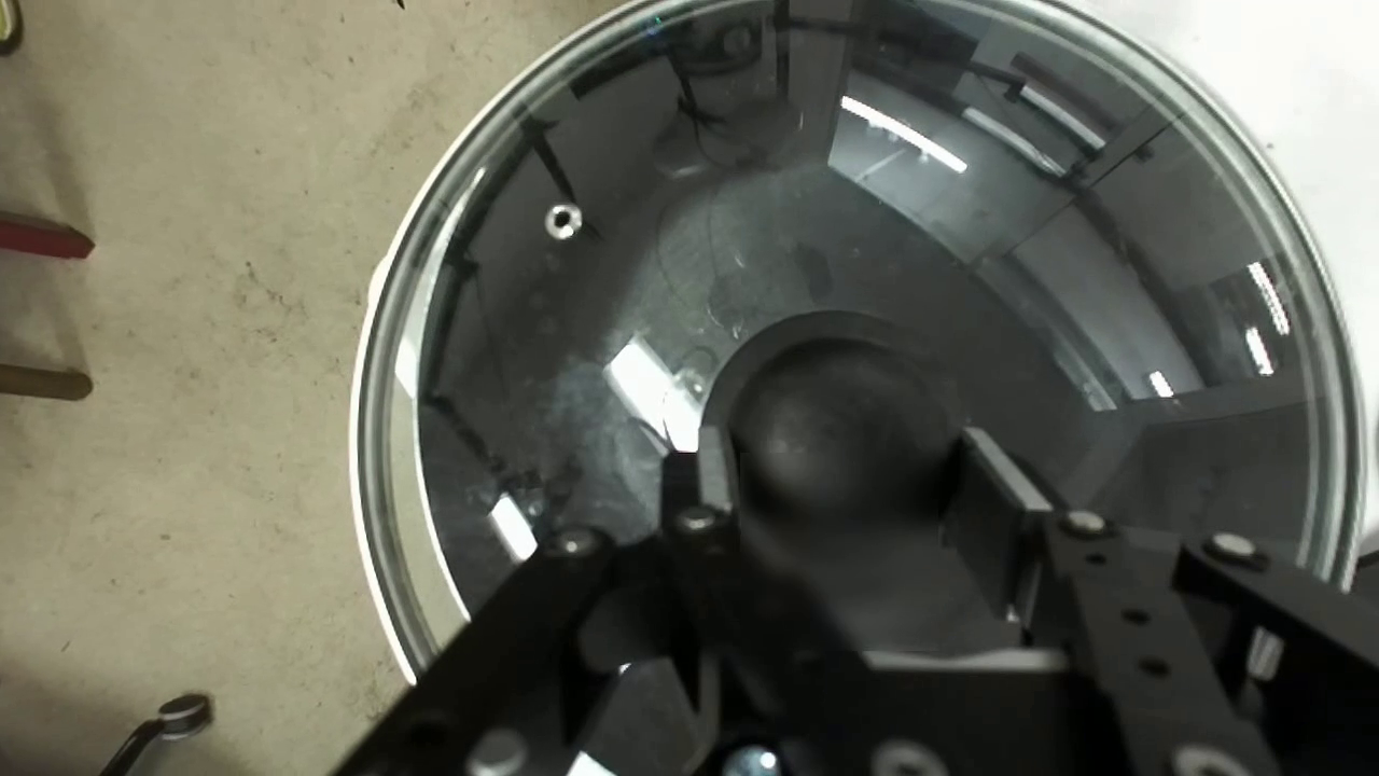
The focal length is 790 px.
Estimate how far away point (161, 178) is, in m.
1.197
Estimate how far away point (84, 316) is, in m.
1.252
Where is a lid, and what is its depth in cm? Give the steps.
Position in the image: (941, 168)
Endpoints: (361, 351), (1316, 257)
Apparent span = sqrt((1316 - 361)^2 + (351 - 257)^2) = 960 px
True span ≈ 24.4 cm
Depth = focal length * true span / apparent span = 790 * 24.4 / 960 = 20.1 cm
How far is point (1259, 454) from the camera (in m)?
0.194
